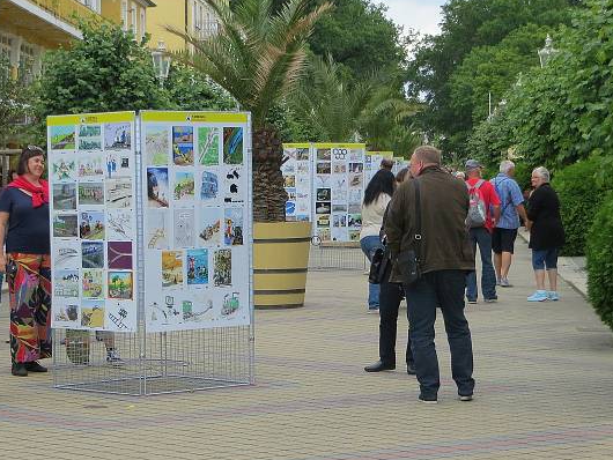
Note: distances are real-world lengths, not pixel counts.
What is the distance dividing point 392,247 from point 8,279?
3514mm

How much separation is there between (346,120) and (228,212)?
40973 millimetres

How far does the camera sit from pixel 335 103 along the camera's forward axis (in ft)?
171

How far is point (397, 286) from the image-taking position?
12585 millimetres

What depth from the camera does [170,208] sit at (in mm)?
11329

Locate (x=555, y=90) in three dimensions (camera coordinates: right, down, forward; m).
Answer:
(5.58, -3.12, 32.62)

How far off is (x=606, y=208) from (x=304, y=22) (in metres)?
10.9

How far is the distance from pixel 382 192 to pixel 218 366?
435 cm

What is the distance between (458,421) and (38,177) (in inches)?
176

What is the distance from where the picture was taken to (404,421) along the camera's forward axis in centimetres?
980

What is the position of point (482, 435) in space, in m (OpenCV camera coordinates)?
(1.11, 1.29, 9.22)

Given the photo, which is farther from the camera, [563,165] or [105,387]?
[563,165]

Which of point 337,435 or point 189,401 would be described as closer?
point 337,435

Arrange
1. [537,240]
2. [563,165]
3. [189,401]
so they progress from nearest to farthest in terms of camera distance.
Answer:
[189,401] → [537,240] → [563,165]

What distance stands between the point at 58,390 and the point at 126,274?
1.09 metres

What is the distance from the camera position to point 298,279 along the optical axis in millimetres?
19343

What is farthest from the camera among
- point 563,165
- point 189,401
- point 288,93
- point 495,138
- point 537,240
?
point 495,138

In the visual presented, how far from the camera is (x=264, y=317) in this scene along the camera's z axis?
18.1 metres

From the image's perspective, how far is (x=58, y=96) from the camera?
25.5 m

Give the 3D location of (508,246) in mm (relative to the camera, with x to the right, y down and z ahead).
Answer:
(3024, 251, 21863)

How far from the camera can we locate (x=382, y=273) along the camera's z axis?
41.2ft

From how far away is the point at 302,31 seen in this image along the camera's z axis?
2392 centimetres
